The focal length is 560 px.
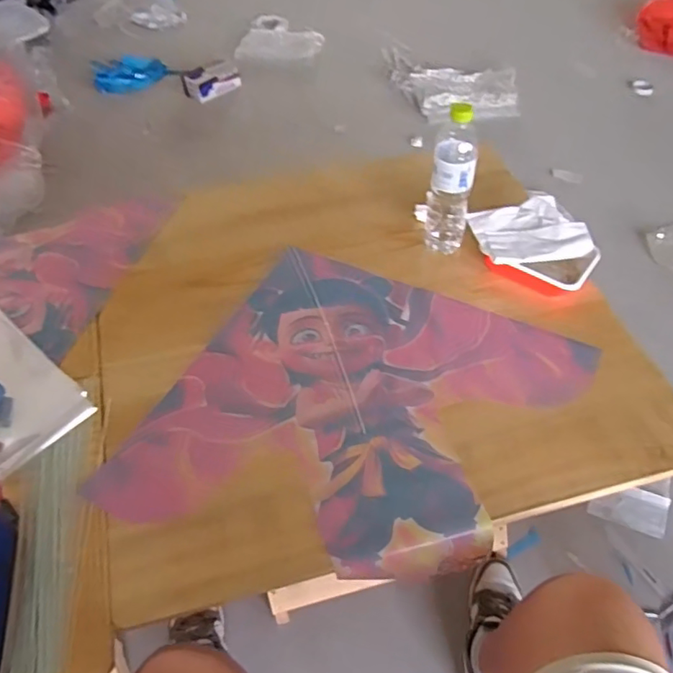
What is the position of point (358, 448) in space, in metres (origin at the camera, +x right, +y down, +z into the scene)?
(0.028, 0.150, 0.712)

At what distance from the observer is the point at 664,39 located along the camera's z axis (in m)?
2.240

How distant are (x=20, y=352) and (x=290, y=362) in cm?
38.9

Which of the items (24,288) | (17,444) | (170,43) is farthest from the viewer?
(170,43)

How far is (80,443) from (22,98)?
5.106ft

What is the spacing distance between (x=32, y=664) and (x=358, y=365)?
1.734ft

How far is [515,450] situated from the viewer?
0.696 meters

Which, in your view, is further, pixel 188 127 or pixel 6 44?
pixel 188 127

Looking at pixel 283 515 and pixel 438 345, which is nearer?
pixel 283 515

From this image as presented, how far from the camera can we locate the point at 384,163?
46.19 inches

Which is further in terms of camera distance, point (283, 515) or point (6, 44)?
point (6, 44)

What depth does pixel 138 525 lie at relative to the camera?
0.655 m

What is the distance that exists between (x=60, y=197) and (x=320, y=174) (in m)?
1.271

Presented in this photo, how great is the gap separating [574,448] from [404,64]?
6.850 feet

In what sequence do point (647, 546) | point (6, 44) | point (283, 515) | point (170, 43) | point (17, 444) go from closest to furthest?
point (283, 515), point (17, 444), point (647, 546), point (6, 44), point (170, 43)

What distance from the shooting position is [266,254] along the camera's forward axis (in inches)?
37.86

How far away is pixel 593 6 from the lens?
248.1 centimetres

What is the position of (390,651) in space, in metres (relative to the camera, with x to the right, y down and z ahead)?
(0.104, 0.609, 0.986)

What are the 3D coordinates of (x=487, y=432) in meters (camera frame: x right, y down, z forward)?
(0.201, 0.132, 0.722)

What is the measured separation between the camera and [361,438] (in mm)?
722

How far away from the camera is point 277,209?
1.042m

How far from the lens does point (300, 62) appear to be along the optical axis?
2457 millimetres

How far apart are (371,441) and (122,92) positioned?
209.3cm
